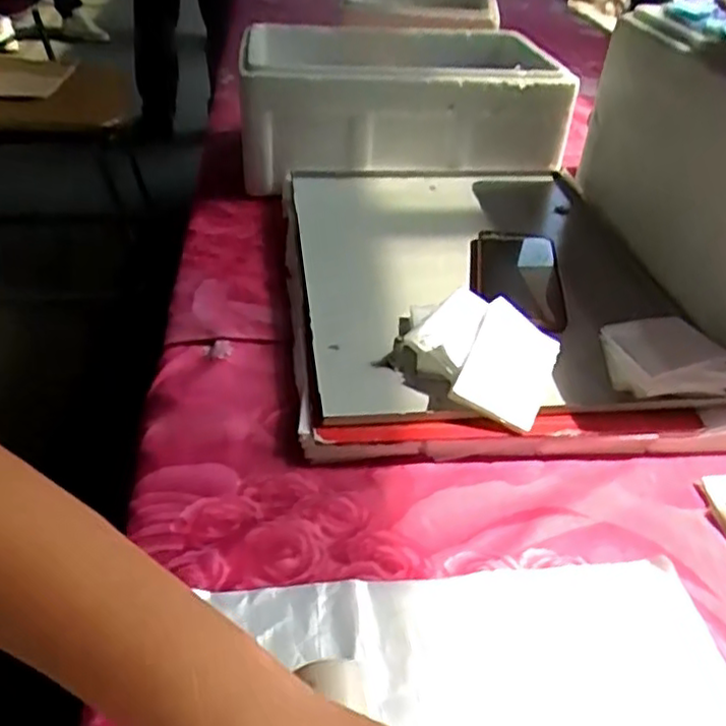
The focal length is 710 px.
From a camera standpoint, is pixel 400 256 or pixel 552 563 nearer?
pixel 552 563

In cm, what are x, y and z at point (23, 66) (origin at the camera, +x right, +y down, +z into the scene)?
(-74.9, -65.5, 156.5)

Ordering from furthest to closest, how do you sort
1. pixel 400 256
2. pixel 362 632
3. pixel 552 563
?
pixel 400 256 > pixel 552 563 > pixel 362 632

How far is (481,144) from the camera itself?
0.849 m

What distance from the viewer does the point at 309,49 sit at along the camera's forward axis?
0.855 metres

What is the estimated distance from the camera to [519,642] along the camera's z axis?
411mm

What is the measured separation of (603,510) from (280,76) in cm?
54.6

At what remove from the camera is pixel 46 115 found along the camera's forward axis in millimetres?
1486

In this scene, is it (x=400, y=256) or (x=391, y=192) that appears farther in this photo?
(x=391, y=192)

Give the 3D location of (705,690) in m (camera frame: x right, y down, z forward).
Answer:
(0.191, 0.184, 0.397)

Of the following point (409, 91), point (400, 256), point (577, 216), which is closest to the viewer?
point (400, 256)

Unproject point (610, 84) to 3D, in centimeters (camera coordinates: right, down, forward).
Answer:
(26.8, -30.1, 76.7)

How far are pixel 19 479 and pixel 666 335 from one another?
1.586ft

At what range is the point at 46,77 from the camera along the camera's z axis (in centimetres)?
152.7

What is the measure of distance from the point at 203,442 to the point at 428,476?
0.561 feet

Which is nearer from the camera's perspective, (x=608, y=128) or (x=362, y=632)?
(x=362, y=632)

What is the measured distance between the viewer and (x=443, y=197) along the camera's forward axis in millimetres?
835

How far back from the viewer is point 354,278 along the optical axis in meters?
0.767

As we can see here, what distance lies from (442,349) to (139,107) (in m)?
2.377

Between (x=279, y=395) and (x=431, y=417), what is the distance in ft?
0.439

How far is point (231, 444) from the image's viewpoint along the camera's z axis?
0.534m

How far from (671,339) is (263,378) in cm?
33.5

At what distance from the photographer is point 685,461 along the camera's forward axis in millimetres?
537
